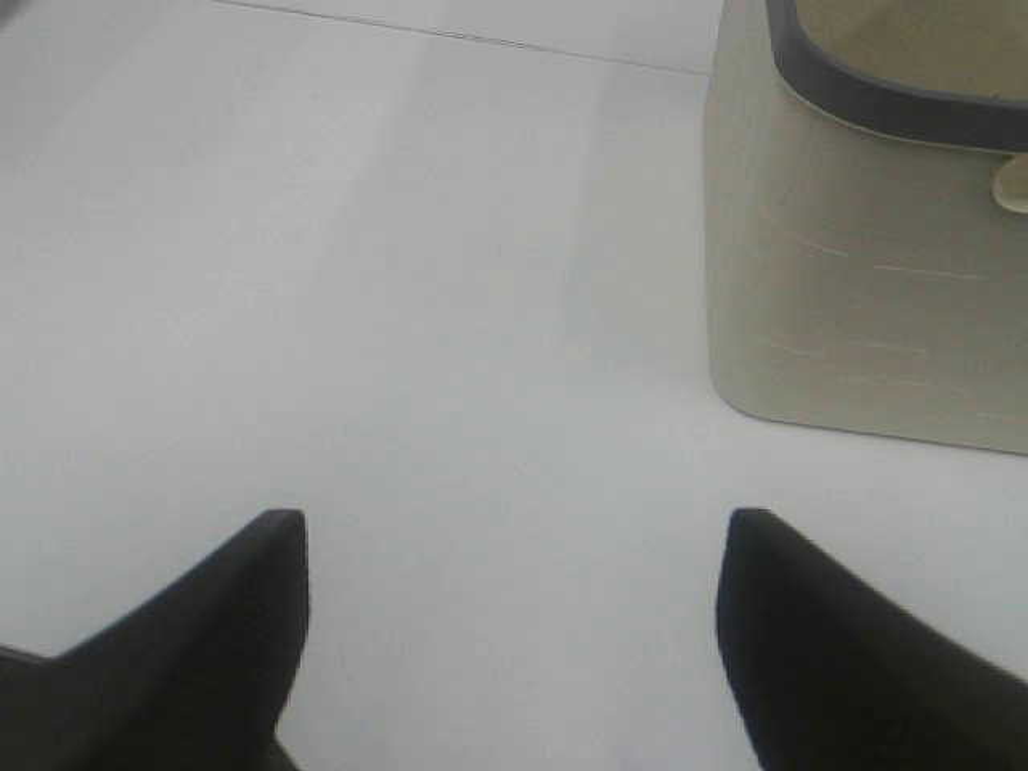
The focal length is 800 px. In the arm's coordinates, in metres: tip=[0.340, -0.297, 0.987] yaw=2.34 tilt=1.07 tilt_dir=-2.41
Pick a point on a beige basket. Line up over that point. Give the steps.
Beige basket: at (866, 272)
Where the gripper would land: below the image
Gap right in the image ≈ 0.162 m
Gap up in the image ≈ 0.194 m
Image right, in the arm's axes = (cos(yaw), sin(yaw)) = (cos(2.34), sin(2.34)) = (-0.696, 0.718)
Image up, in the arm's axes = (-sin(yaw), cos(yaw)) = (-0.718, -0.696)
Move = gap right · image right + gap up · image up = 0.162 · (-0.696, 0.718) + 0.194 · (-0.718, -0.696) = (-0.252, -0.019) m
Target = tip + move = (0.340, -0.297) + (-0.252, -0.019) = (0.088, -0.316) m
Length of the move = √((-0.252)² + (-0.019)²) = 0.253 m
Lined up before moving (within 0.02 m)? 0.253 ≥ 0.02, so no
